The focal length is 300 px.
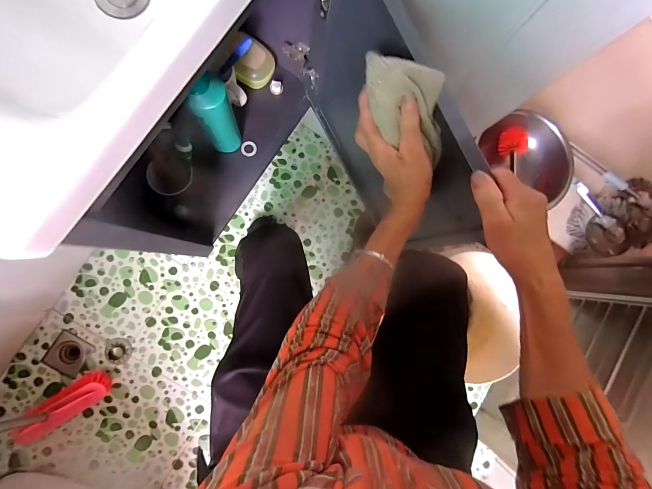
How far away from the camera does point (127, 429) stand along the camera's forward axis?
85.9cm

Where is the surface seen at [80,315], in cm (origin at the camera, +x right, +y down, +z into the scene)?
(-73.6, 21.4, 88.6)

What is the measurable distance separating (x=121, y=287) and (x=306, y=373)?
0.87 meters

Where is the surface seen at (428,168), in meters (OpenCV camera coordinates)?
(0.121, -0.090, 0.351)

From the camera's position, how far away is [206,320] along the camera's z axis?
912mm

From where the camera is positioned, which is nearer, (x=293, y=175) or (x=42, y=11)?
(x=42, y=11)

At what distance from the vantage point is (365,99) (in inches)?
13.58

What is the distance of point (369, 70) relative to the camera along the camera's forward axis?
0.33m

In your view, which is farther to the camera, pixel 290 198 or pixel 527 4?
pixel 290 198

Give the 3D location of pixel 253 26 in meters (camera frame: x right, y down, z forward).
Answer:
(-0.149, -0.448, 0.610)

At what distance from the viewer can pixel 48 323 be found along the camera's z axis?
2.872ft

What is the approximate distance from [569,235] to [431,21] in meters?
1.01

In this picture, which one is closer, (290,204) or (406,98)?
(406,98)

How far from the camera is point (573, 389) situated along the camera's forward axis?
0.28m

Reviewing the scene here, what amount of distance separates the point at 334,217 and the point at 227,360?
632 mm

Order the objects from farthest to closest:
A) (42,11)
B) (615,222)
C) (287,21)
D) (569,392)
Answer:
(615,222)
(287,21)
(42,11)
(569,392)

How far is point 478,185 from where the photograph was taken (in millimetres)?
315

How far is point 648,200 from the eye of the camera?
105.0cm

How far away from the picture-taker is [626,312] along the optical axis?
2.579 feet

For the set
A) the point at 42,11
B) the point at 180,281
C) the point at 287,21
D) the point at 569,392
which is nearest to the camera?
the point at 569,392

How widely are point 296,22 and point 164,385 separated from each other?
39.21 inches

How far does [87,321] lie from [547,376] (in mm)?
1107

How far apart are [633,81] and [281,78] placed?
1.67 metres
